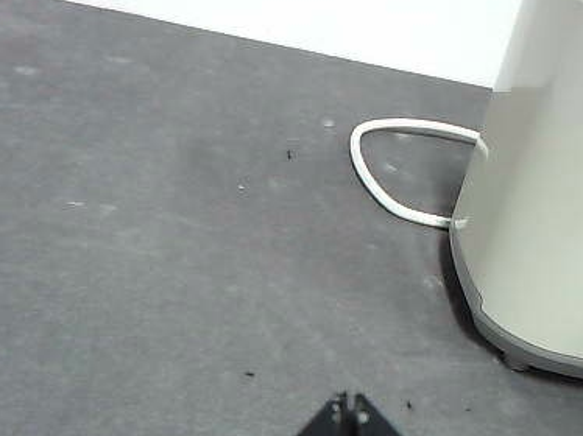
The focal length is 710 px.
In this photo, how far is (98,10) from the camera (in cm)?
75.3

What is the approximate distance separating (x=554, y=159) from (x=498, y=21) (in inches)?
19.73

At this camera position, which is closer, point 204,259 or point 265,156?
point 204,259

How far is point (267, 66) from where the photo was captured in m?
0.694

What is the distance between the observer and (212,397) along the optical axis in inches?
11.62

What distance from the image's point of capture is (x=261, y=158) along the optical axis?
0.509 meters

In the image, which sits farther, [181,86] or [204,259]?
[181,86]

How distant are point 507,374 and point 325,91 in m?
0.383

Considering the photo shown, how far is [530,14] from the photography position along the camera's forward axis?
0.331 metres

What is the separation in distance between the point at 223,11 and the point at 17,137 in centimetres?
34.4

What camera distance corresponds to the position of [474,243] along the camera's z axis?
1.180 ft

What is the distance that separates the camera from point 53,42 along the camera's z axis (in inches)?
25.34

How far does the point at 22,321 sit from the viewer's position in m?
0.321

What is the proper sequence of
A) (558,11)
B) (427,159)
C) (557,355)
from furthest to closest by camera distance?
(427,159) → (557,355) → (558,11)

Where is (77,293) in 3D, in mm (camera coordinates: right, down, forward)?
(-101, 36, 343)

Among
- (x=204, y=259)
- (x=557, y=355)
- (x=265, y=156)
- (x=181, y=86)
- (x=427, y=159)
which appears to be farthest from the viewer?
(x=181, y=86)

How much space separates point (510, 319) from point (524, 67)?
0.387 ft

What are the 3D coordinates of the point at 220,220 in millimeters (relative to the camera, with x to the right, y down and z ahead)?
(-42, 2, 425)

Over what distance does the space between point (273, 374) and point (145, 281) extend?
0.088 meters

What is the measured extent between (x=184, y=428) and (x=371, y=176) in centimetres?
26.8

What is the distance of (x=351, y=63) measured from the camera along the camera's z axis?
752 millimetres

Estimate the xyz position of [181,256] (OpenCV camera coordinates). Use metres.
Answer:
(-0.059, 0.021, 0.385)

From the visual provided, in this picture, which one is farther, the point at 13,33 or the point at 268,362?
the point at 13,33
